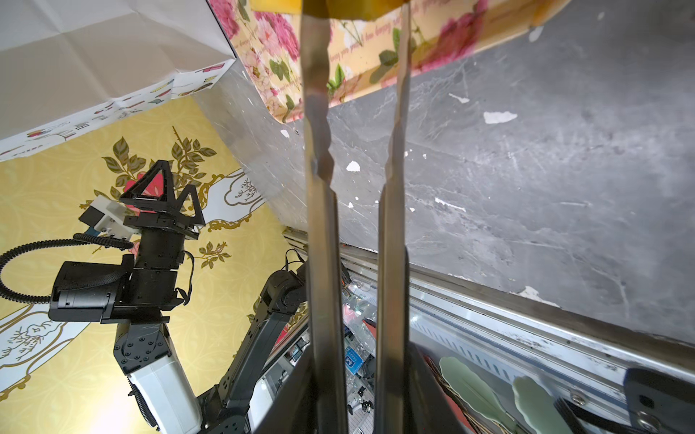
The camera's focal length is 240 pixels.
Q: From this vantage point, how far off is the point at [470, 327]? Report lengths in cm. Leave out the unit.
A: 28.0
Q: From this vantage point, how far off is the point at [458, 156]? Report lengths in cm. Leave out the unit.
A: 16.1
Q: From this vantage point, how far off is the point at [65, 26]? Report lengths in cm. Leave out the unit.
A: 23.4
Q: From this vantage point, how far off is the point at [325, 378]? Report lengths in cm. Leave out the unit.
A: 7.6
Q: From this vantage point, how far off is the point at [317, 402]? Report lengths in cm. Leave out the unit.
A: 7.5
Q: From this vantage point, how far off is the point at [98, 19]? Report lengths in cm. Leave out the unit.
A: 24.6
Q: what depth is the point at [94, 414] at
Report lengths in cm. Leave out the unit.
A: 61.0
